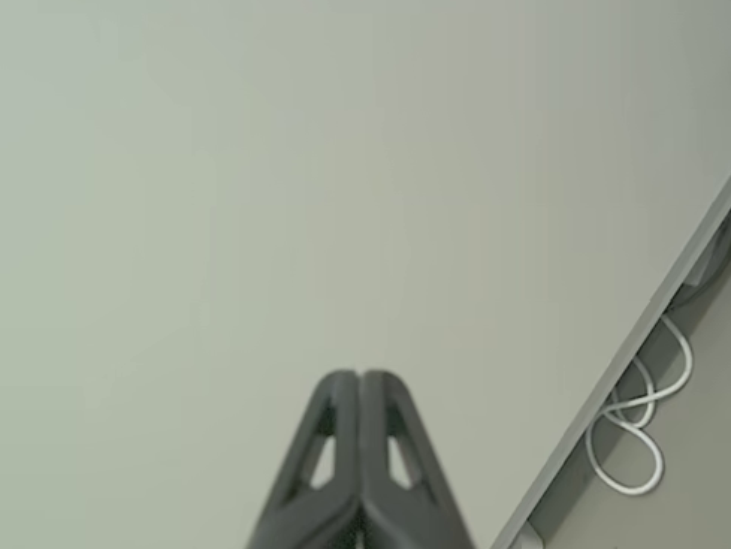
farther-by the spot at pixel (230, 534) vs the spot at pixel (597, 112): 15.6 cm.
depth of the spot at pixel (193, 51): 65.6 cm.
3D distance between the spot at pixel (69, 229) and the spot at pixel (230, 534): 40.5 cm.
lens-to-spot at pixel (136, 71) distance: 65.8 cm.
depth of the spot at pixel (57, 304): 73.3 cm.
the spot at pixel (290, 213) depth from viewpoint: 71.6 cm.
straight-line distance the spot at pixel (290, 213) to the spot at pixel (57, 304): 25.3 cm.
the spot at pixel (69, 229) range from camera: 70.5 cm.
